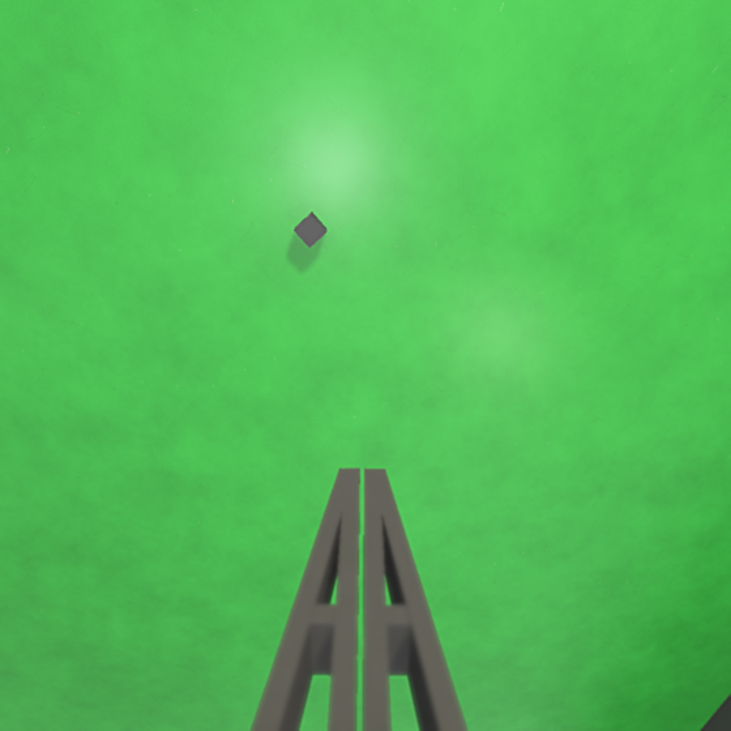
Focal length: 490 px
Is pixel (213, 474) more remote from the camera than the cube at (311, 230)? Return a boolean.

True

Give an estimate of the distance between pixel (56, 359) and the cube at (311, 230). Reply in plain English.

Pixel (56, 359) and the cube at (311, 230) are 24.3cm apart.

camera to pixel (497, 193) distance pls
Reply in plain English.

In this image, the depth of pixel (497, 193) is roughly 36.8cm.

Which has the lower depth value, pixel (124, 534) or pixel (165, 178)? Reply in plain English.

Comparing pixel (124, 534) and pixel (165, 178), the smaller distance from the camera belongs to pixel (165, 178).

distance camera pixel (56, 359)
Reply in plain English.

Seen from the camera, pixel (56, 359) lies at a depth of 41.1cm.

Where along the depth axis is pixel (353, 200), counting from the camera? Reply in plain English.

Looking through the camera, pixel (353, 200) is about 36.6cm away.

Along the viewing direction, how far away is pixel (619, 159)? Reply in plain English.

From the lens, pixel (619, 159) is about 36.1cm away.

